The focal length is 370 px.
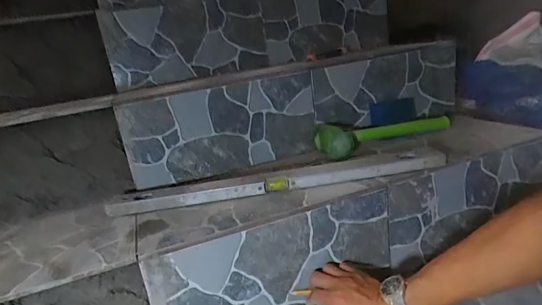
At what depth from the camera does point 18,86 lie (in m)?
0.827

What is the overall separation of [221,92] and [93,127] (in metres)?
0.246

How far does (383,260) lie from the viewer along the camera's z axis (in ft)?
2.108

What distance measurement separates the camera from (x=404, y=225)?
0.641 meters

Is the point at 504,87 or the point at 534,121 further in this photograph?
the point at 504,87

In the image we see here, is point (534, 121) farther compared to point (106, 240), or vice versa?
point (534, 121)

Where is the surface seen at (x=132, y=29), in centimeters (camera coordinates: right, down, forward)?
(-32.2, -28.6, 85.5)

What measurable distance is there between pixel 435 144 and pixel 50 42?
858 mm

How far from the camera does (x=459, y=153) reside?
26.63 inches

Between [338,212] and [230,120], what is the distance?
288 mm

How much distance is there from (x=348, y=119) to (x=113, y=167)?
505 millimetres

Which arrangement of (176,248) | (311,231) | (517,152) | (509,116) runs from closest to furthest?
(176,248), (311,231), (517,152), (509,116)

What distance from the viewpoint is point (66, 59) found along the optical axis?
2.766ft

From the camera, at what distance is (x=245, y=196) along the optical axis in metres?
0.624

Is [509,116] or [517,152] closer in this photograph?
[517,152]

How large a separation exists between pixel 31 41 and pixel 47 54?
0.039 metres

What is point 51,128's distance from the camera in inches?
26.06

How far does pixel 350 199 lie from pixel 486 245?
202mm

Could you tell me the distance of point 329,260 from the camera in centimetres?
60.0

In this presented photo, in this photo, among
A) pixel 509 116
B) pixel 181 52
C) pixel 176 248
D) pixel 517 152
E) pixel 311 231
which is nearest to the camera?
pixel 176 248

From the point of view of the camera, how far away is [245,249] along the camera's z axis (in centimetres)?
55.0

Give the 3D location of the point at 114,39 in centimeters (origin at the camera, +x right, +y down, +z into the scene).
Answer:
(-36.3, -26.2, 85.4)

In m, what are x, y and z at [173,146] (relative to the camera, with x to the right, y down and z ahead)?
(-0.190, -0.012, 0.716)
